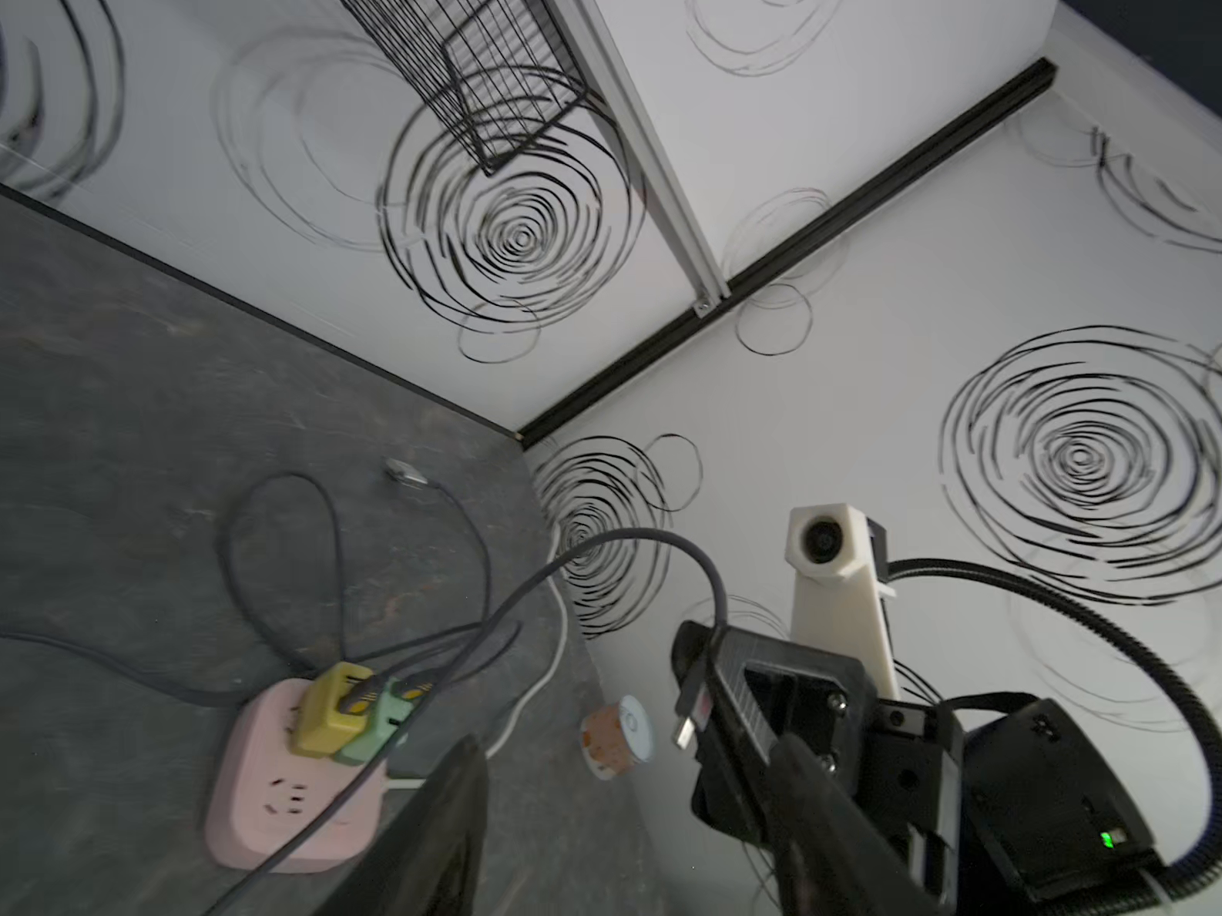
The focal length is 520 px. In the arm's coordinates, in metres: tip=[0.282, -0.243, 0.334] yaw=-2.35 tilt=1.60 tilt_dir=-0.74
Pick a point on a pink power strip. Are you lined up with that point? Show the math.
Pink power strip: pixel (273, 789)
Spot straight below the gripper: below the image
Gap right in the image ≈ 0.052 m
Gap up in the image ≈ 0.139 m
Image right, in the arm's axes = (cos(yaw), sin(yaw)) = (cos(-2.35), sin(-2.35)) = (-0.703, -0.711)
Image up, in the arm's axes = (-sin(yaw), cos(yaw)) = (0.711, -0.703)
Move = gap right × image right + gap up × image up = 0.052 × (-0.703, -0.711) + 0.139 × (0.711, -0.703) = (0.062, -0.135) m
Goal = tip + move = (0.282, -0.243) + (0.062, -0.135) = (0.344, -0.378) m
Distance to move = √(0.062² + (-0.135)²) = 0.149 m
Lined up (within 0.02 m)? 0.149 ≥ 0.02, so no
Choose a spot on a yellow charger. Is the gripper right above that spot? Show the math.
Yellow charger: pixel (324, 731)
Spot straight below the gripper: below the image
Gap right in the image ≈ 0.048 m
Gap up in the image ≈ 0.156 m
Image right, in the arm's axes = (cos(yaw), sin(yaw)) = (cos(-2.35), sin(-2.35)) = (-0.703, -0.711)
Image up, in the arm's axes = (-sin(yaw), cos(yaw)) = (0.711, -0.703)
Move = gap right × image right + gap up × image up = 0.048 × (-0.703, -0.711) + 0.156 × (0.711, -0.703) = (0.077, -0.144) m
Goal = tip + move = (0.282, -0.243) + (0.077, -0.144) = (0.359, -0.387) m
Distance to move = √(0.077² + (-0.144)²) = 0.163 m
Lined up (within 0.02 m)? 0.163 ≥ 0.02, so no
